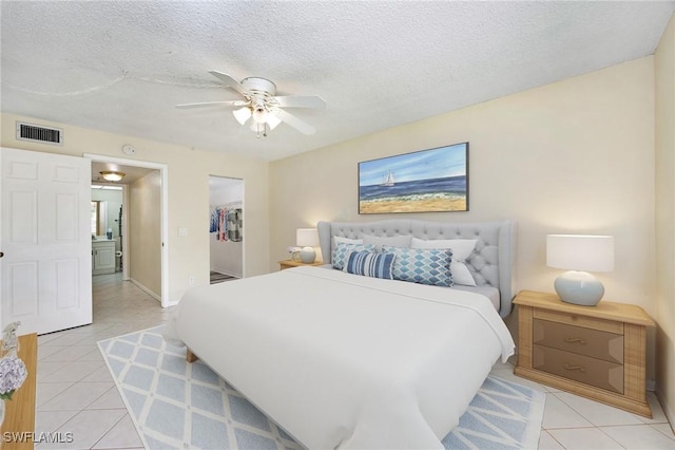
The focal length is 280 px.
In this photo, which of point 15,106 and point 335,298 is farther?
point 15,106

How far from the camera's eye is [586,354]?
6.24 feet

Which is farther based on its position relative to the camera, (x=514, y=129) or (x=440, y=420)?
(x=514, y=129)

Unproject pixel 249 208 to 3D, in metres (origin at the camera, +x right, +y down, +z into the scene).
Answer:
(-1.62, -0.30, 5.06)

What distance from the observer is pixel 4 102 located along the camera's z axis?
2682mm

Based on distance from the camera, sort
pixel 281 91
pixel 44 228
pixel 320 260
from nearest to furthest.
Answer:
pixel 281 91 < pixel 44 228 < pixel 320 260

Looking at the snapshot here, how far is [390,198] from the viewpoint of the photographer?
3.44 metres

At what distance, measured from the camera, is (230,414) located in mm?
1728

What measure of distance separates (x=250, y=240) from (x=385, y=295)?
364 centimetres

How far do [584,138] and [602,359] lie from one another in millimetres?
1656

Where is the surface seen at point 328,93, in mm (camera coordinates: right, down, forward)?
(-82, -1199, 2514)

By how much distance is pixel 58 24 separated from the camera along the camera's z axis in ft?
5.41

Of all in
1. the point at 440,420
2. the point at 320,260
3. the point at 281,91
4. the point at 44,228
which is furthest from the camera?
the point at 320,260

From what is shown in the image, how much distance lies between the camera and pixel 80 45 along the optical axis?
1.84 metres

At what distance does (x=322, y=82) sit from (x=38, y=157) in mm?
3208

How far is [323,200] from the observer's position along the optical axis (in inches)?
170

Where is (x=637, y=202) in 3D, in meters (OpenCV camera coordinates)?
(2.21, -0.17, 2.03)

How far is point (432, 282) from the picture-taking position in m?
2.44

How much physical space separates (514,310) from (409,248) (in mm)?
1094

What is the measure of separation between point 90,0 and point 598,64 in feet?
11.1

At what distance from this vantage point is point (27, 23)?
1635mm

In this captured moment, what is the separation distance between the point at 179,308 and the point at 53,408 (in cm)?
88

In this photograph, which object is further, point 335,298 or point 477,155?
point 477,155
